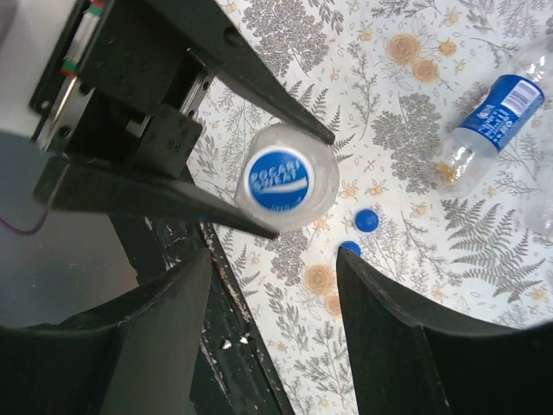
Sweeping a vertical line from the image's left edge toward its right, would it reach the bottle @ (463, 156) before the blue cap @ (365, 218)?
No
If the robot turns its camera a little to the right, does the bottle @ (463, 156) move toward the middle of the view?
Yes
